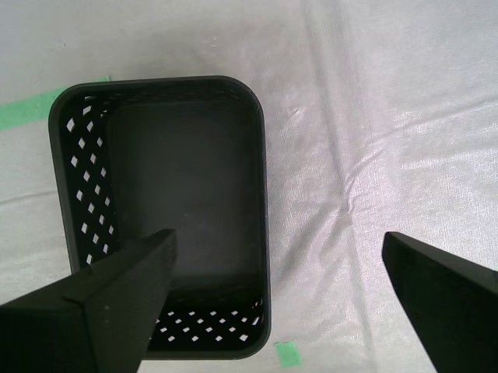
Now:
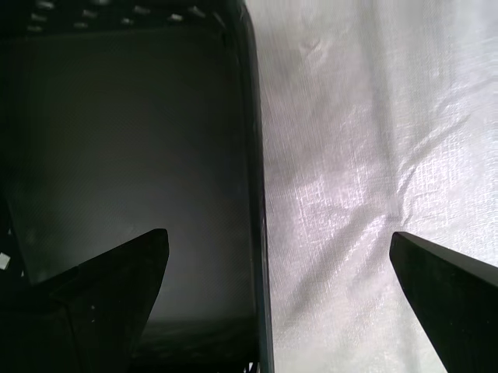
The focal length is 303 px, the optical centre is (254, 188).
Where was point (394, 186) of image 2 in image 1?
[343, 189]
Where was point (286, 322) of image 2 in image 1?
[280, 278]
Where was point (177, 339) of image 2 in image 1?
[209, 289]
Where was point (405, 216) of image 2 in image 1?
[350, 208]
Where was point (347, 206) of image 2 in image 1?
[316, 202]
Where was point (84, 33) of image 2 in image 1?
[171, 102]
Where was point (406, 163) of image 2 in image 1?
[349, 176]
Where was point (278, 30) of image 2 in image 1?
[276, 103]
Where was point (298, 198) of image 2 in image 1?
[287, 196]
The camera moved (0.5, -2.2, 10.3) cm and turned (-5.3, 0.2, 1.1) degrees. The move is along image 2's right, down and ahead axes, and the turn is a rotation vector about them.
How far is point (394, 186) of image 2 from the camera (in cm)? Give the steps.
In image 1: (343, 189)
Lens distortion: small
Without the rotation = (343, 189) rotated by (5.3, -0.2, -1.1) degrees = (342, 159)
Disparity in x = 342 − 394 = -52 px
Pixels from centre = 342 − 254 = 88 px
Depth = (focal length × move right − pixels from centre × move ahead) ÷ disparity = (303 × 0.5 − 88 × 10.3) ÷ (-52) = (151.5 − 906.4) ÷ (-52) = -754.9 ÷ (-52) = 14.5 cm
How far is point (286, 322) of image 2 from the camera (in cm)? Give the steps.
In image 1: (280, 278)
Lens distortion: small
Without the rotation = (280, 278) rotated by (5.3, -0.2, -1.1) degrees = (280, 248)
Disparity in y = 248 − 322 = -74 px
Pixels from centre = 248 − 188 = 60 px
Depth = (focal length × move down − pixels from centre × move ahead) ÷ disparity = (303 × (-2.2) − 60 × 10.3) ÷ (-74) = (-666.6 − 618) ÷ (-74) = -1284.6 ÷ (-74) = 17.4 cm
